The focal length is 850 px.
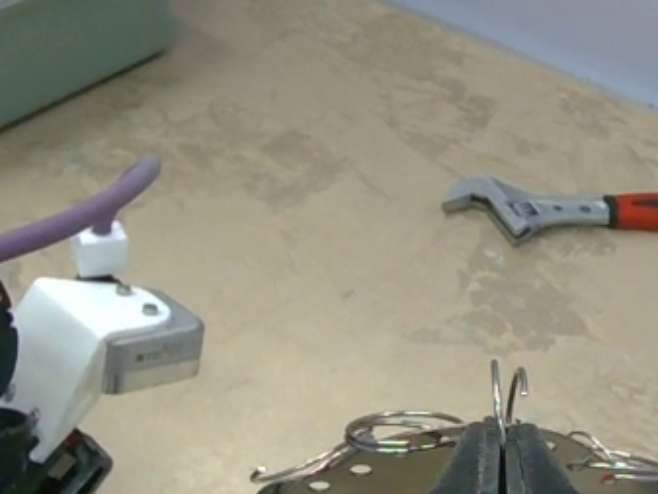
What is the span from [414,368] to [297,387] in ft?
0.232

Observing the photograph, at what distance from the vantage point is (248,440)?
493 mm

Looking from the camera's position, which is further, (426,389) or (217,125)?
(217,125)

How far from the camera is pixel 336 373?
0.523 meters

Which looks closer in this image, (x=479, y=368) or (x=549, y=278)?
(x=479, y=368)

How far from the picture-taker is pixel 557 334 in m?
0.535

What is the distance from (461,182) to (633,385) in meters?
0.204

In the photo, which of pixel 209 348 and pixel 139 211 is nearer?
pixel 209 348

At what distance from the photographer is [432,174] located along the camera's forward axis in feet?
2.158

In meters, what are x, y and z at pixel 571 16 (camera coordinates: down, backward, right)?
(-0.213, -0.757, 0.221)

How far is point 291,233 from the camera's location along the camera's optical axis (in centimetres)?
61.6

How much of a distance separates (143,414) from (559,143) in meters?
0.384

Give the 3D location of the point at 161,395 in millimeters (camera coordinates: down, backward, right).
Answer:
(86, -518, -93)

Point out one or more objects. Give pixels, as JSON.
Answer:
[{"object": "keyring", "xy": [407, 420]}]

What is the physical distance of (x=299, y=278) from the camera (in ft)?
1.912

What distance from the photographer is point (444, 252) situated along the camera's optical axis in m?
0.593

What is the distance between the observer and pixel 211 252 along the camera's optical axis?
0.603 m

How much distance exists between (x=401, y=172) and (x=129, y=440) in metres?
0.283
